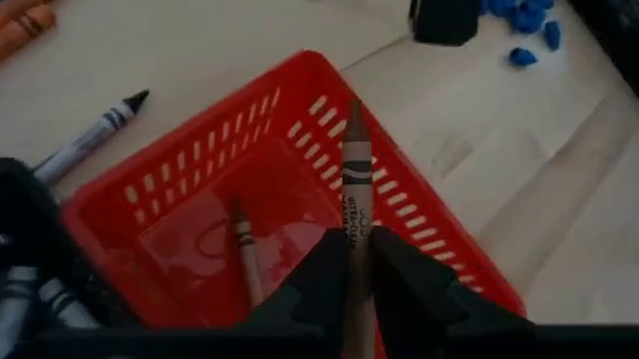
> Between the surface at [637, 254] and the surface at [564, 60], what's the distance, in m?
0.177 metres
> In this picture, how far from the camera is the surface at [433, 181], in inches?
9.8 inches
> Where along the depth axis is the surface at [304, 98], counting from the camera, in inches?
7.1 inches
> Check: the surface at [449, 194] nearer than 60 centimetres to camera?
Yes
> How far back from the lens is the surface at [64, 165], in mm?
166 millimetres
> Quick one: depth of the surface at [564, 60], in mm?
345 millimetres
